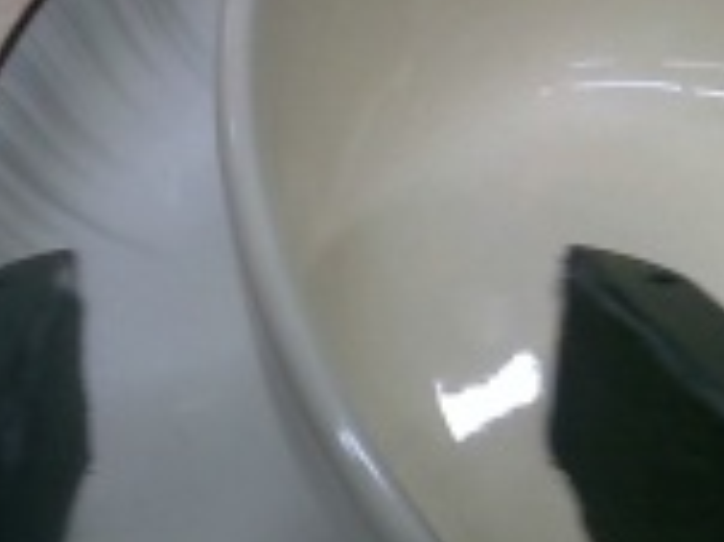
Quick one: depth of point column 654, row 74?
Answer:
160 millimeters
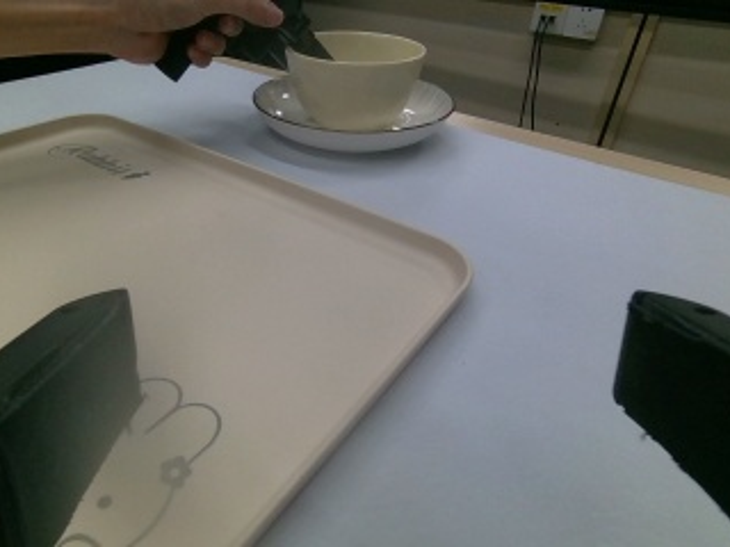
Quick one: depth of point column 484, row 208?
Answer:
349 millimeters
